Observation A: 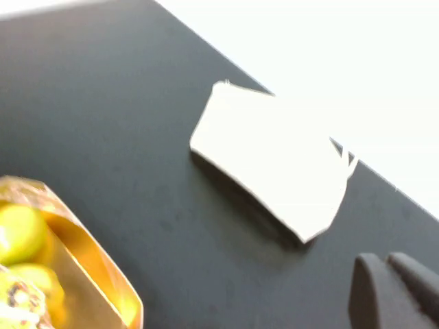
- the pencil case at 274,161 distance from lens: 499 mm
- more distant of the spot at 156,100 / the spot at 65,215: the spot at 156,100
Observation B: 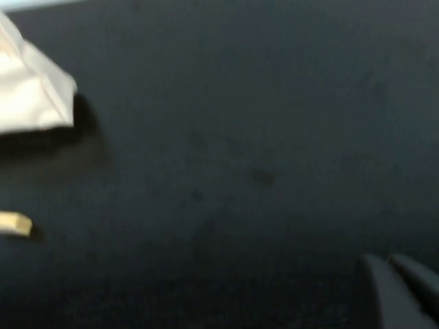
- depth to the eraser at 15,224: 378 mm
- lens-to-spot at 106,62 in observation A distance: 615 mm
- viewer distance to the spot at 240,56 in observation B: 444 mm
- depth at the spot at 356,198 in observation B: 352 mm
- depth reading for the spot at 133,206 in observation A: 456 mm
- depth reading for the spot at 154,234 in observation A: 439 mm
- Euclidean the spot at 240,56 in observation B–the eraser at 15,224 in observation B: 275 mm
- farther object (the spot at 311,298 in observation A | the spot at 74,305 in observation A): the spot at 311,298 in observation A
